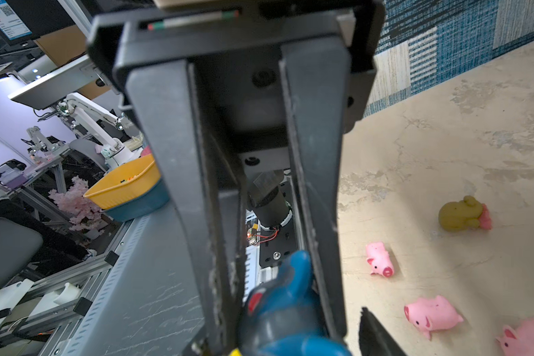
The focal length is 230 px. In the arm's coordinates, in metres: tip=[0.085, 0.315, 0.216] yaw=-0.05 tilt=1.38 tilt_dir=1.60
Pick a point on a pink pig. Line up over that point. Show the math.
Pink pig: pixel (530, 344)
Where the gripper would land: (289, 328)
Offset right in the picture ≈ 0.143 m
Offset up in the picture ≈ 0.032 m (measured in the arm's xy plane; from this camera angle, the point appears below the landing spot)
Picture right, in the arm's axes = (cos(yaw), sin(yaw)) = (cos(-0.05), sin(-0.05)) = (0.999, -0.050)
Picture up, in the arm's axes = (-sin(yaw), cos(yaw)) = (0.050, 0.999)
Move = offset right × picture right + offset up × picture up = 0.143 × (0.999, -0.050) + 0.032 × (0.050, 0.999) = (0.144, 0.025) m
Goal = tip + move = (0.085, 0.315) + (0.144, 0.025) = (0.229, 0.340) m
Distance to move = √(0.144² + 0.025²) = 0.146 m
Already lined up (within 0.02 m)? 0.146 ≥ 0.02, so no
